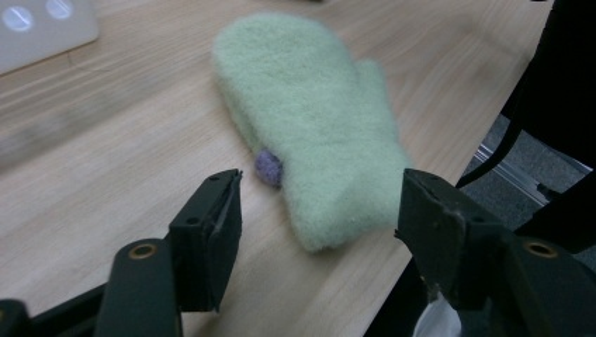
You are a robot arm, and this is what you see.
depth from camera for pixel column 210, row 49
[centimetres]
The camera is 16.3 cm from pixel column 210, row 49.
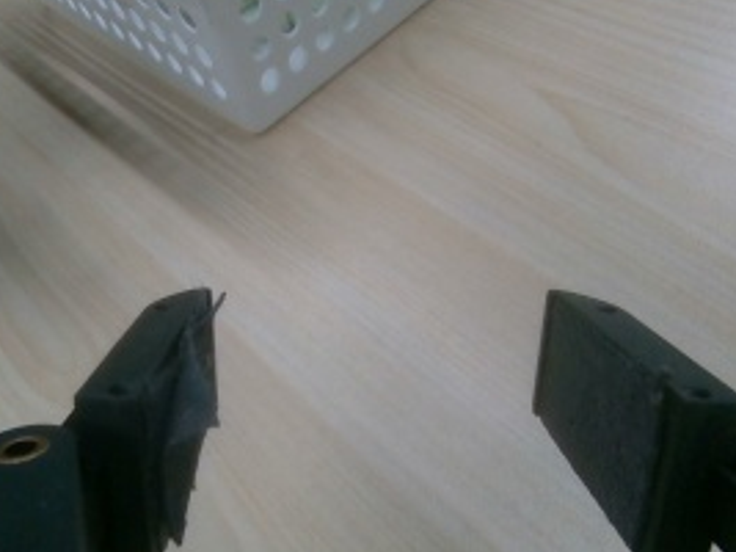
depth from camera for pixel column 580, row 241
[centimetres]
The camera is 20.0 cm from pixel column 580, row 241.
